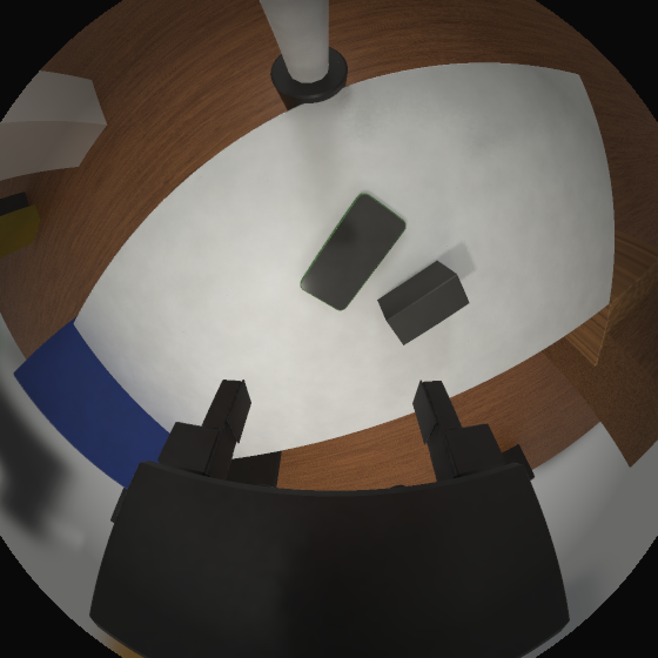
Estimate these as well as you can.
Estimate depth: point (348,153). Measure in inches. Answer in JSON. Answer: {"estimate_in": 9.2}
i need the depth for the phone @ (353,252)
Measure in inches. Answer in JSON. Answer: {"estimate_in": 11.4}
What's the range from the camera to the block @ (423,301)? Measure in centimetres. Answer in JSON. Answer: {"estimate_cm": 26.5}
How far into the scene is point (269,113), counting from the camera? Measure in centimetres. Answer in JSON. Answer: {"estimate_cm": 65.8}
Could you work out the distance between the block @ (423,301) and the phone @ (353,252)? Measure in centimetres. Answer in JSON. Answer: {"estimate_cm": 10.5}
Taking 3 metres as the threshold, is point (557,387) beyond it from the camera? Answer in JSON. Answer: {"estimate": false}
